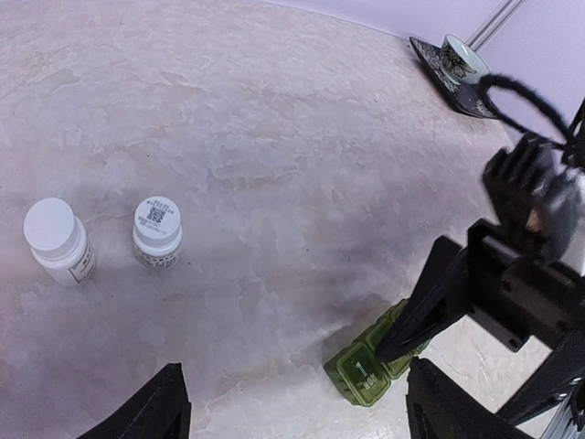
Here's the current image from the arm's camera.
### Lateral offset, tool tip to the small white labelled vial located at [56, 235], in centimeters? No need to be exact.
11 centimeters to the left.

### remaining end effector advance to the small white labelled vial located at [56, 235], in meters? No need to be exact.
Approximately 0.05 meters.

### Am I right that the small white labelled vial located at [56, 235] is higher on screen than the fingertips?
Yes.

